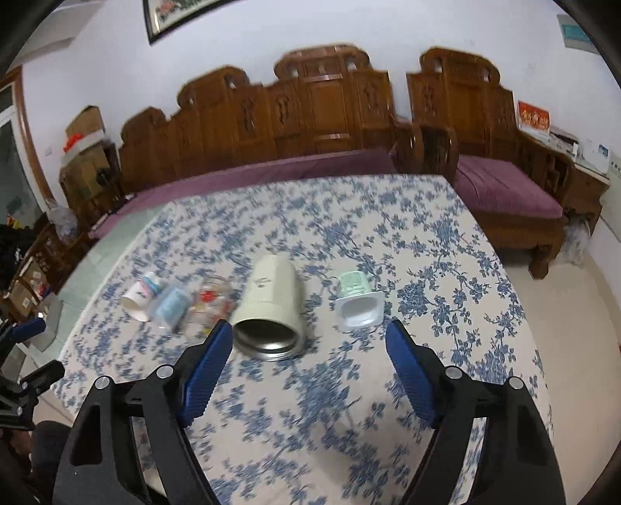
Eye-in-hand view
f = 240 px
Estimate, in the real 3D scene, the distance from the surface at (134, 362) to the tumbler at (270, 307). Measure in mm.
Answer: 302 millimeters
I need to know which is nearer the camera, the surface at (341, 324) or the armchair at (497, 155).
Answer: The surface at (341, 324)
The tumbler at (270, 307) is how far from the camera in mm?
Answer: 261 millimeters
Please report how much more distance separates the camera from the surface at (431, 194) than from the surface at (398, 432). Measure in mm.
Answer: 349 millimeters
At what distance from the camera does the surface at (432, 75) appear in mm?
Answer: 872 millimeters
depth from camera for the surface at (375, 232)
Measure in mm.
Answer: 467 millimeters
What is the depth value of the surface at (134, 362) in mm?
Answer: 312 millimeters
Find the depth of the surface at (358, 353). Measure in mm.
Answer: 290 millimeters
